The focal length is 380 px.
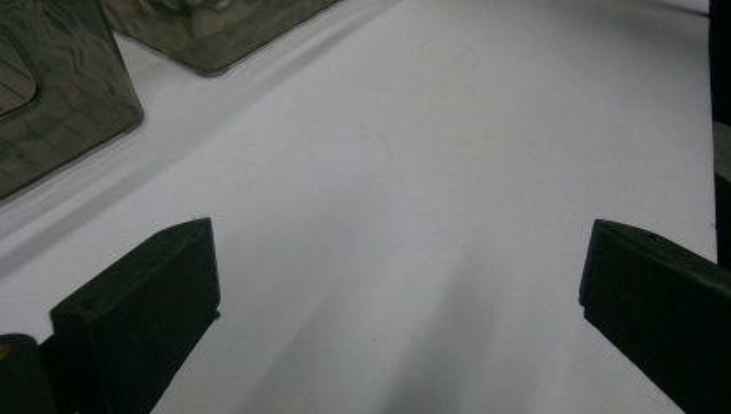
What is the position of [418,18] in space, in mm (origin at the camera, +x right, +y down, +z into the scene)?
(40, -144, 283)

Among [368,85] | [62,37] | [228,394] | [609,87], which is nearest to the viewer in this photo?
[228,394]

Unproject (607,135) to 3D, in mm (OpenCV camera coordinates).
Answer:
(144, -43, 221)

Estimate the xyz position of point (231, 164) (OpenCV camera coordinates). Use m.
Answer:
(-0.062, -0.020, 0.174)

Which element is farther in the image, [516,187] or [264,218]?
[516,187]

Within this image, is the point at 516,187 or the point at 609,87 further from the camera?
the point at 609,87

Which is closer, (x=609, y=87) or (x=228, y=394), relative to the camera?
(x=228, y=394)

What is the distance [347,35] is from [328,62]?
0.037 metres

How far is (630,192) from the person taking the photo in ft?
0.631

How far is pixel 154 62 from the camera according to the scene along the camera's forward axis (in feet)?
0.697

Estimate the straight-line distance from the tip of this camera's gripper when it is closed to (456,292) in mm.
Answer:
50

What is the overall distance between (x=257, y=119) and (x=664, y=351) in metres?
0.183

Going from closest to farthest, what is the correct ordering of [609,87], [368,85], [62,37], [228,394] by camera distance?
[228,394], [62,37], [368,85], [609,87]

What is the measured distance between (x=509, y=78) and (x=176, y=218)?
216mm

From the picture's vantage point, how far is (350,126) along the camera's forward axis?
0.199 metres

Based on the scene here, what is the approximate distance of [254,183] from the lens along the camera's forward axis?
6.63 inches

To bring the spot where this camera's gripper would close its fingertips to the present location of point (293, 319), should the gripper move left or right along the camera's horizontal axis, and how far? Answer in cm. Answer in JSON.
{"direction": "left", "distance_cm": 3.5}

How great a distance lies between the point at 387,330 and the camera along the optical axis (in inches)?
5.32

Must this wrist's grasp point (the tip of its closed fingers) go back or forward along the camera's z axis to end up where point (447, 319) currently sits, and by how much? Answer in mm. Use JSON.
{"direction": "forward", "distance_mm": 27}

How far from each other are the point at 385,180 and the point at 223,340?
0.319ft

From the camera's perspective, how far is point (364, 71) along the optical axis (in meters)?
0.232

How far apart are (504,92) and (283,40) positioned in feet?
0.477

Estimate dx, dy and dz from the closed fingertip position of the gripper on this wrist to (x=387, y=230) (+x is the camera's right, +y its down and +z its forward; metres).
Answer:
(0.000, 0.002, 0.048)

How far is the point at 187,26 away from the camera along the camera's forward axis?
0.190m

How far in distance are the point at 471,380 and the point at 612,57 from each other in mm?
275

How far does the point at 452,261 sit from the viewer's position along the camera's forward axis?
15.6 cm

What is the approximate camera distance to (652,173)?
0.670ft
